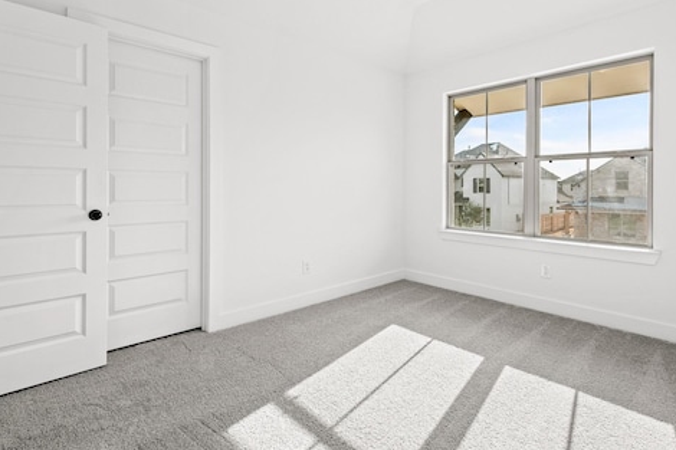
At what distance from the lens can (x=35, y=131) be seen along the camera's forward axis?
2333 millimetres

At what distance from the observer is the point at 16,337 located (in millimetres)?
2397

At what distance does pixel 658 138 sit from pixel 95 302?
411 centimetres

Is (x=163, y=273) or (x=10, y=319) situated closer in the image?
(x=10, y=319)

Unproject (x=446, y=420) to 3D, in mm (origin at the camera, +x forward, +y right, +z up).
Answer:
(2014, 551, -969)

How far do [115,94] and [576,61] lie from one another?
364 centimetres

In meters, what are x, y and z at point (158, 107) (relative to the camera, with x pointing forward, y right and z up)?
(2.93, -1.32, 0.88)

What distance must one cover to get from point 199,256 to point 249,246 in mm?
407

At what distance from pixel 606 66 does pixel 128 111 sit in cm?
379

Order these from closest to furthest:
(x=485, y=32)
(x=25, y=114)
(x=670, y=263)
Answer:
(x=25, y=114) → (x=670, y=263) → (x=485, y=32)

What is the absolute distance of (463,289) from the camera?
13.6 ft

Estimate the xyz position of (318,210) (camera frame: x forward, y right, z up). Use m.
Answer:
(3.92, -0.18, 0.16)

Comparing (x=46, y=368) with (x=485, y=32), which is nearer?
(x=46, y=368)

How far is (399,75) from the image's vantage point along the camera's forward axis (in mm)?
4534

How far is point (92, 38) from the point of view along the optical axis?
2.45m

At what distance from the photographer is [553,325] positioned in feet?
10.5

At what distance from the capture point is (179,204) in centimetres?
309

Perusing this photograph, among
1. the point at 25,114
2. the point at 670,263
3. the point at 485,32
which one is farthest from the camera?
the point at 485,32

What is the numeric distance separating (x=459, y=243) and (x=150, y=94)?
321 cm

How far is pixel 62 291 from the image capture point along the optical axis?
2.51m

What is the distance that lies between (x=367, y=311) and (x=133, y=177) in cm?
222

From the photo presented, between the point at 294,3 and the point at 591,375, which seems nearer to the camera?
the point at 591,375

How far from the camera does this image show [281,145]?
3.55 metres
